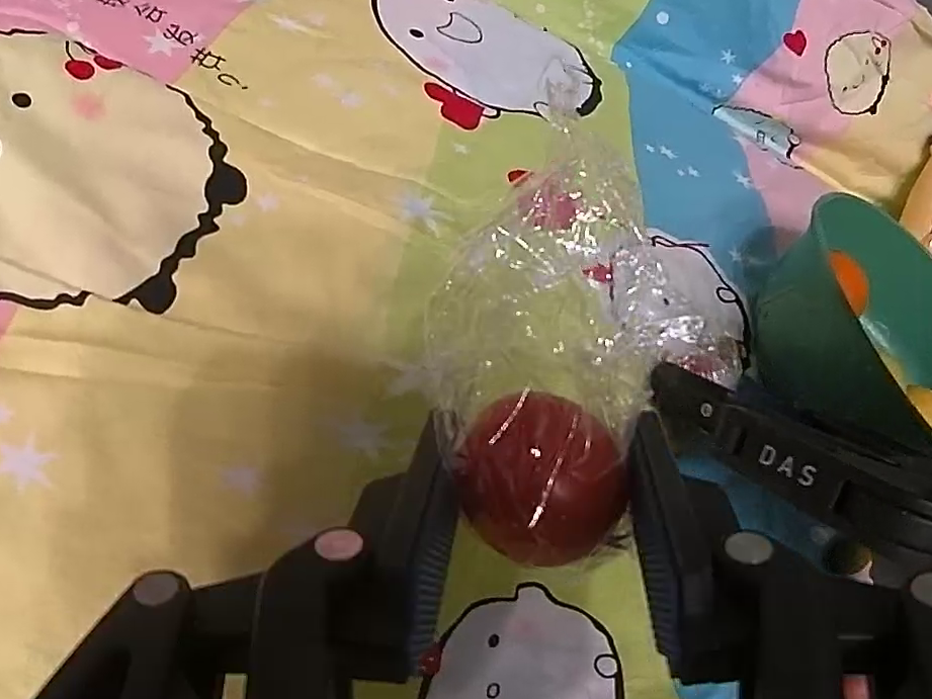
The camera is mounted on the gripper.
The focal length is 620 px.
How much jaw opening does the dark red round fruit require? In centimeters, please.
The dark red round fruit: about 3 cm.
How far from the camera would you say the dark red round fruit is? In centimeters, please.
10 cm from the camera.
